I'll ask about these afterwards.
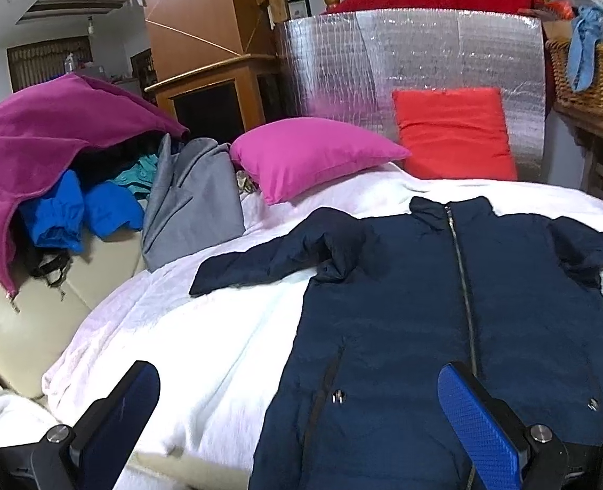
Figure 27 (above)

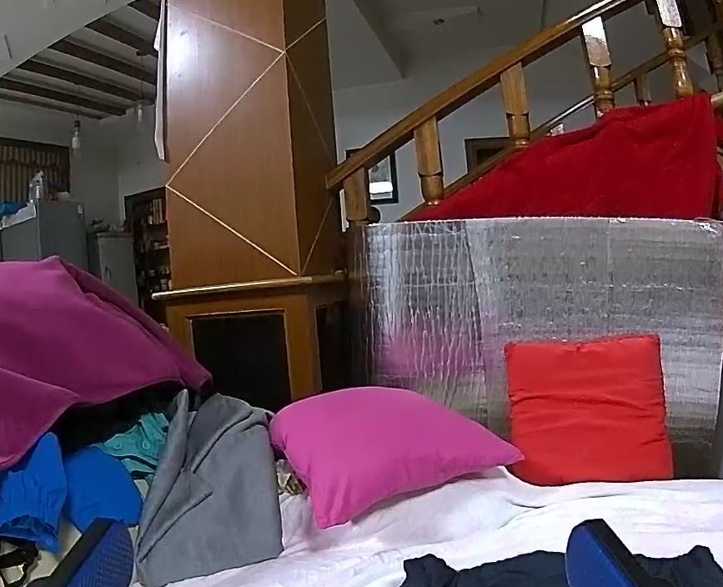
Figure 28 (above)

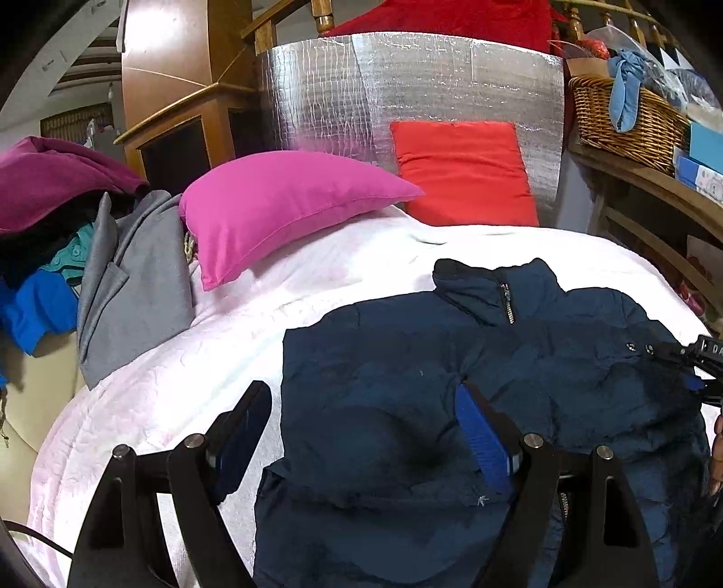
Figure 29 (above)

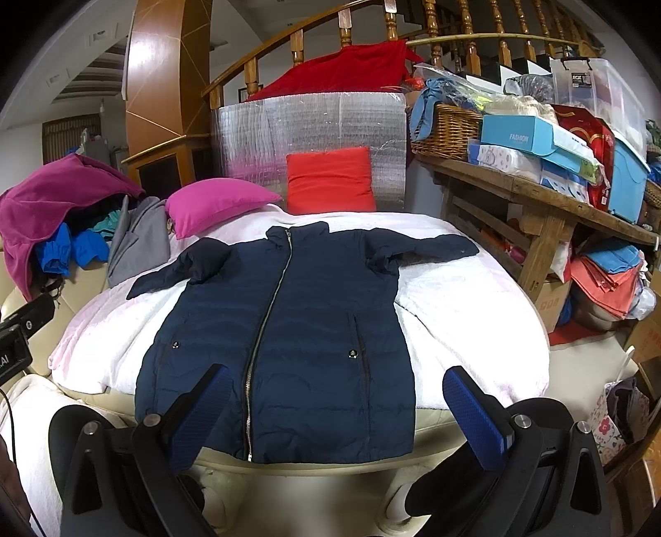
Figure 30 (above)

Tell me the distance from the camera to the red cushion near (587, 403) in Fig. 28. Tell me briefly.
Looks like 115.2 cm.
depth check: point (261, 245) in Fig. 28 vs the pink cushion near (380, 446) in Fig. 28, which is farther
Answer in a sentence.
Point (261, 245) in Fig. 28 sits farther back.
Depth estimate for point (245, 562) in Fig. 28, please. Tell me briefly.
Roughly 78.4 cm.
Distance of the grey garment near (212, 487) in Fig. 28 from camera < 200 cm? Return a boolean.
True
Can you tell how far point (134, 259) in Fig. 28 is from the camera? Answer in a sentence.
It's 493.3 cm away.
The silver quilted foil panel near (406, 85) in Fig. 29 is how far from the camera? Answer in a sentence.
The camera is 67.0 cm from the silver quilted foil panel near (406, 85) in Fig. 29.
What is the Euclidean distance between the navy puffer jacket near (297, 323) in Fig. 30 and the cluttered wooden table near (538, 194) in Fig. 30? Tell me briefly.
Approximately 69.8 cm.
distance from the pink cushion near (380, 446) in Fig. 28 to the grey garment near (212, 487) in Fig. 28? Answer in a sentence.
My estimate is 32.8 cm.
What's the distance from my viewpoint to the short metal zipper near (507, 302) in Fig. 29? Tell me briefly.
Somewhere near 30.6 cm.
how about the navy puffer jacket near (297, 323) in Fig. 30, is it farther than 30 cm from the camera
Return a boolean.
True
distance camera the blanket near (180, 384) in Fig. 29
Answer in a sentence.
The camera is 30.6 cm from the blanket near (180, 384) in Fig. 29.
